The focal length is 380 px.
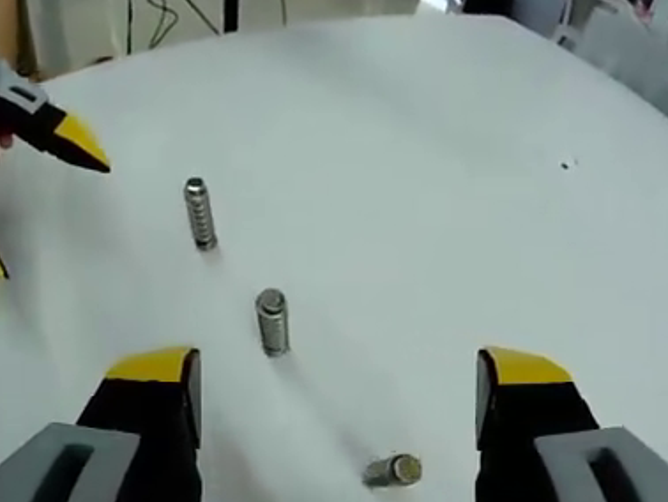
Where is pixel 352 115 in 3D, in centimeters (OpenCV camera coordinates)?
(2.1, -14.8, 39.3)

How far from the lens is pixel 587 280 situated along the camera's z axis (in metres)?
0.28

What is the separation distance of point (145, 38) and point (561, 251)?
8.769ft

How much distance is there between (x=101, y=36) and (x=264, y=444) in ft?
9.78

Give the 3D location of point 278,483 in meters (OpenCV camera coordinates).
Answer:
(-0.028, 0.124, 0.169)

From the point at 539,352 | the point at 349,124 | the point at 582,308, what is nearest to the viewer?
the point at 539,352

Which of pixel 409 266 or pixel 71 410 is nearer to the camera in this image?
pixel 71 410

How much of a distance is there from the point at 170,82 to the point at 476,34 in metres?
0.66

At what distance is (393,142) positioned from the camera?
1.217 ft

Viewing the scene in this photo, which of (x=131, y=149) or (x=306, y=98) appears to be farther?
(x=306, y=98)

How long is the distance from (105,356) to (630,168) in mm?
644

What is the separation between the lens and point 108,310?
21.6cm

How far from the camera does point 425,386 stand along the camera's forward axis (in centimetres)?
21.3

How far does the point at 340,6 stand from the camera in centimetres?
287.1

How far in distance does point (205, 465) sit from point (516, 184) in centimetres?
36.2

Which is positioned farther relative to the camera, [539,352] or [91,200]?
[91,200]

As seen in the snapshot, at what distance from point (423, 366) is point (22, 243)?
319 millimetres

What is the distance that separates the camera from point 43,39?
1756 mm

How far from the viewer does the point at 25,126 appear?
0.18 m

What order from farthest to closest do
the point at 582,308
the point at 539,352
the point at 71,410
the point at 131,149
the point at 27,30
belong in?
1. the point at 27,30
2. the point at 131,149
3. the point at 582,308
4. the point at 539,352
5. the point at 71,410

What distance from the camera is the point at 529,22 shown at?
291.6 cm

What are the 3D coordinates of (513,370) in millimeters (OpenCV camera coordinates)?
(45, 32, 85)

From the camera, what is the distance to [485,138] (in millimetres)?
401
